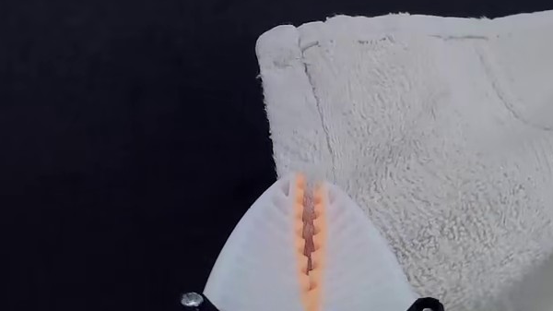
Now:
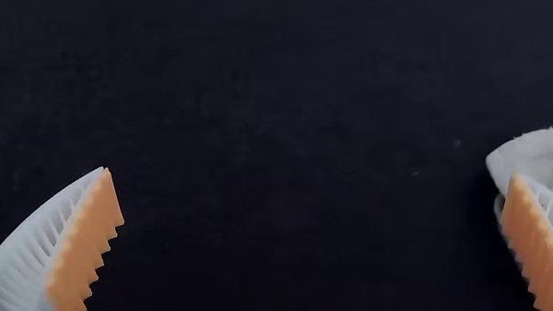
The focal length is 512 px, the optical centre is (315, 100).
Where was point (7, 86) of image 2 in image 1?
out of view
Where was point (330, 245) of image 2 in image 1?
out of view
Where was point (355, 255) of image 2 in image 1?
out of view
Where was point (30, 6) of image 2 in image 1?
out of view
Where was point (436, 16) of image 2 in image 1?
out of view
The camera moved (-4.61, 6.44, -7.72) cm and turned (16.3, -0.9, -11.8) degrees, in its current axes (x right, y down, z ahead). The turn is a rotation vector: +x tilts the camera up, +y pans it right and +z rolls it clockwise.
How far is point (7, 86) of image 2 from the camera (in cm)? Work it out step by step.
Same point in image 1: out of view, so can't triangulate
Depth by eye ~ 20.8 cm
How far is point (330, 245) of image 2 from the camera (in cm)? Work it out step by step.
Same point in image 1: out of view, so can't triangulate
Depth by eye ~ 21.5 cm
